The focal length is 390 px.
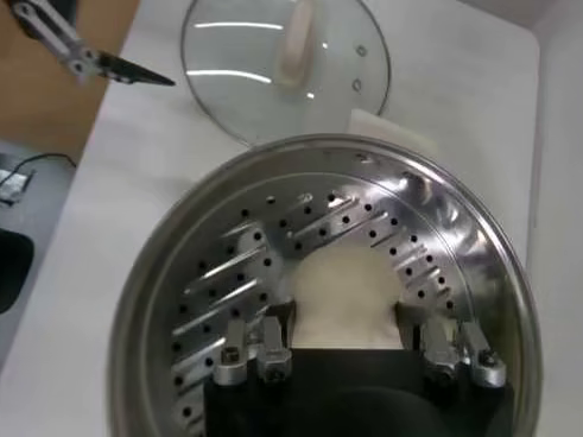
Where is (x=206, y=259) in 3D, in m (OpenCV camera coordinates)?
(-0.067, 0.033, 0.317)

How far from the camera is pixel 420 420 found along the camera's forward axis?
11.9cm

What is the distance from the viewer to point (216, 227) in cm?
32.0

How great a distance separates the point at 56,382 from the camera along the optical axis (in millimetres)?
417

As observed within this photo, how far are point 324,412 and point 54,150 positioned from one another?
128.6 cm

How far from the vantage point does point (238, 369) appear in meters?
0.14

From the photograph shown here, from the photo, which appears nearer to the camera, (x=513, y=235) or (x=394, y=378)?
(x=394, y=378)

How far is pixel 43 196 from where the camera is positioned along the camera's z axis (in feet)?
3.07

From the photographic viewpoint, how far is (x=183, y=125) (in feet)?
1.62

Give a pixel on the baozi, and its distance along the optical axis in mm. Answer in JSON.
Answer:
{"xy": [341, 303], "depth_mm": 224}

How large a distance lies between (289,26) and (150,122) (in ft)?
0.67

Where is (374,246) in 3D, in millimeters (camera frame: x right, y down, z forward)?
(75, 25, 345)

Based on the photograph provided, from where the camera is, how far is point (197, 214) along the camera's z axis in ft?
0.94

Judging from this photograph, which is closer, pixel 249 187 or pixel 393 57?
pixel 249 187

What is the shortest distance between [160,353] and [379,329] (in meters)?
0.17

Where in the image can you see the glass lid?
(241,59)

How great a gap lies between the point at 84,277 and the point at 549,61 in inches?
29.04

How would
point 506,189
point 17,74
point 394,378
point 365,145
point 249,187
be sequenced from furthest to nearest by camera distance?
point 17,74 → point 506,189 → point 249,187 → point 365,145 → point 394,378

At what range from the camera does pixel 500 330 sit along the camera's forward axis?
0.29 m
